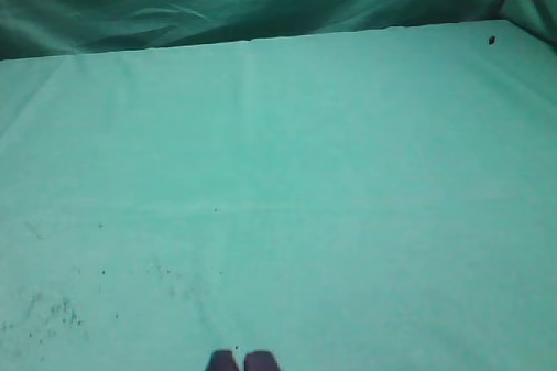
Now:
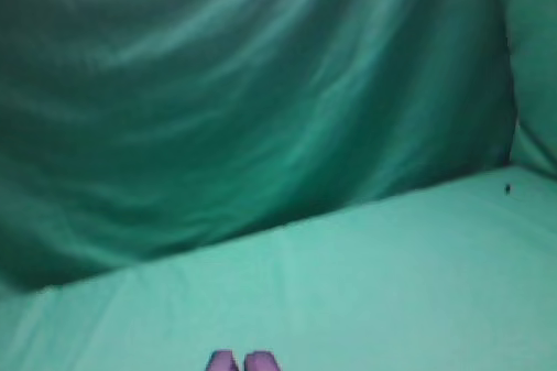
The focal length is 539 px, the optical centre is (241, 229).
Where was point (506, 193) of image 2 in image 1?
[490, 44]
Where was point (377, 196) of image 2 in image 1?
[354, 25]
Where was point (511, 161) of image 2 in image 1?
[501, 14]
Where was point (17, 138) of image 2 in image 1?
out of view
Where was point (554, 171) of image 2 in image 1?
[545, 31]
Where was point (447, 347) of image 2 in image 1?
[397, 182]
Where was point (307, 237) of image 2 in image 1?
[273, 55]
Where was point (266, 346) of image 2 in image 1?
[212, 155]
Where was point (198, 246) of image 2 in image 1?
[151, 45]
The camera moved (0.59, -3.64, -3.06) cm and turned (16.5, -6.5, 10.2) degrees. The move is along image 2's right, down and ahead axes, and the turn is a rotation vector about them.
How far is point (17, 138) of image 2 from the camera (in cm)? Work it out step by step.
In image 1: out of view, so can't triangulate
Depth by eye ≈ 72.7 cm
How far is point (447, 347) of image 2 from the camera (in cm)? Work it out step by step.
In image 1: (397, 182)
Lens distortion: small
With the camera's turn undone = (397, 182) rotated by (-16.5, 6.5, -10.2) degrees = (470, 305)
Parallax in y = 305 - 347 = -42 px
Pixels from centre = 305 - 229 = 76 px
Depth = (focal length * move down - pixels from centre * move ahead) / parallax = (539 * (-3.64) - 76 * (-3.06)) / (-42) = (-1961.96 - (-232.56)) / (-42) = -1729.4 / (-42) = 41.2 cm
